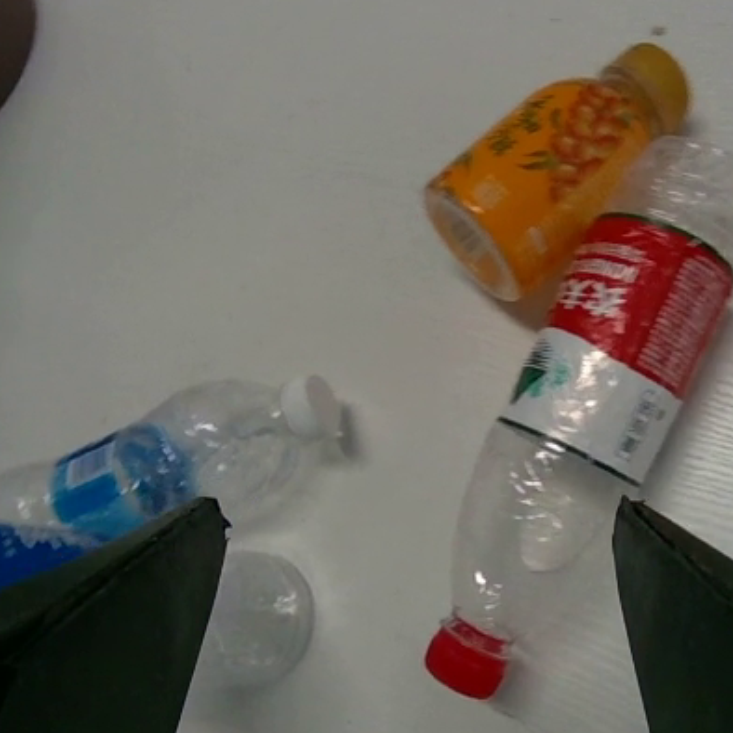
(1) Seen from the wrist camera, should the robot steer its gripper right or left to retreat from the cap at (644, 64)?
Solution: left
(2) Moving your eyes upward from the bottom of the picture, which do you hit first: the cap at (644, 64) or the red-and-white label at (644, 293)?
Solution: the red-and-white label
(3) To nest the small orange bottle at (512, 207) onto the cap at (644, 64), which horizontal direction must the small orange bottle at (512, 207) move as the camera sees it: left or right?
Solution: right
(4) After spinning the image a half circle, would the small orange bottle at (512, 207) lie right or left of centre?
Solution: left
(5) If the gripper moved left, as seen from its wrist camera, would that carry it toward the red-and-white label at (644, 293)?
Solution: no
